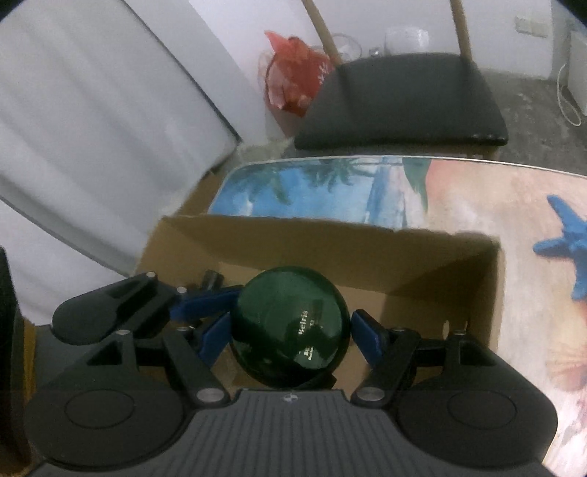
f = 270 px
### At what distance from the camera does point (486, 57) appear?
0.794 m

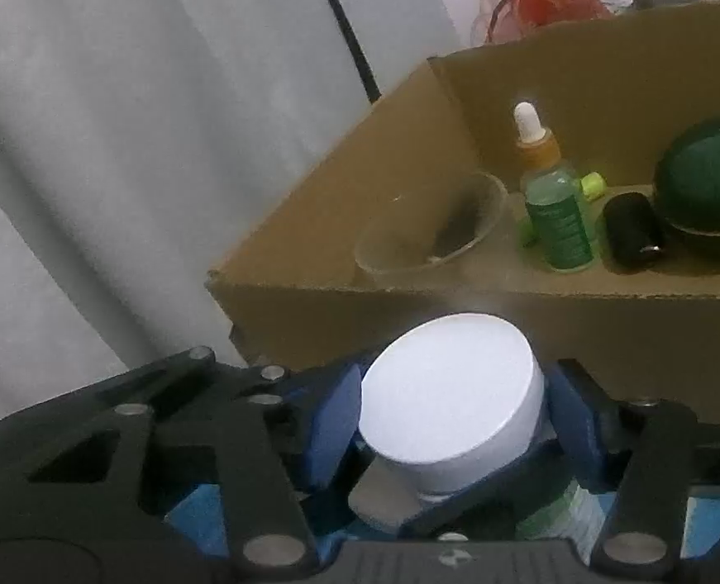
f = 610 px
### At what distance from the camera does point (517, 370) appear?
0.126 m

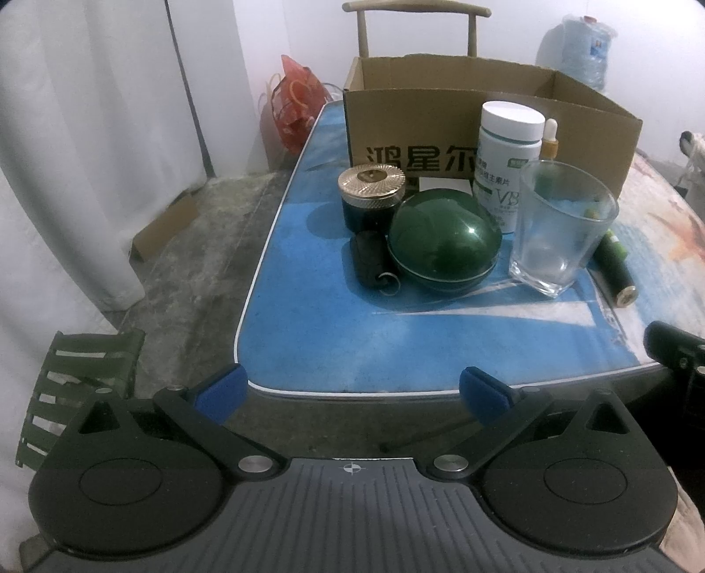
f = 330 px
### At what distance from the camera does point (556, 81) appear?
0.348 m

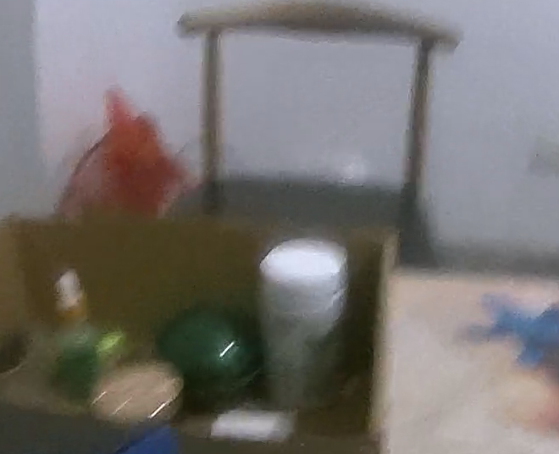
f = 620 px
### At what distance from the camera does point (106, 29) appear?
1.482 m

